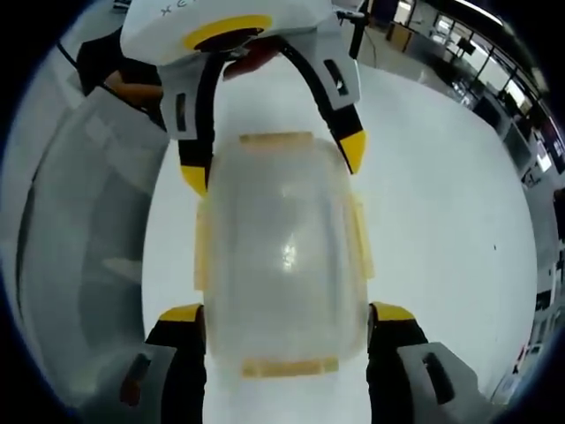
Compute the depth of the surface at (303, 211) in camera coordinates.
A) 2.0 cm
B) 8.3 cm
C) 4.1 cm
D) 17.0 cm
D
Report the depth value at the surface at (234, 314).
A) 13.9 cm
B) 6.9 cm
A
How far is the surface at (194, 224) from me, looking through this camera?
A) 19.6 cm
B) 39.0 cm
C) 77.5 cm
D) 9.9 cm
A
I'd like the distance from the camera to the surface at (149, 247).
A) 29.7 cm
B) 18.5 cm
B
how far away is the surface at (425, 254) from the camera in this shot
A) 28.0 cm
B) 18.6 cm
B
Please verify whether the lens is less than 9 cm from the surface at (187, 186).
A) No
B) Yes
A
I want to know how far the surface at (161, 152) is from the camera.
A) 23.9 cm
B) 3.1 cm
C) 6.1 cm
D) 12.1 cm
A
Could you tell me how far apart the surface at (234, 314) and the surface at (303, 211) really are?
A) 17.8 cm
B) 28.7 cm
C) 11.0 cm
C
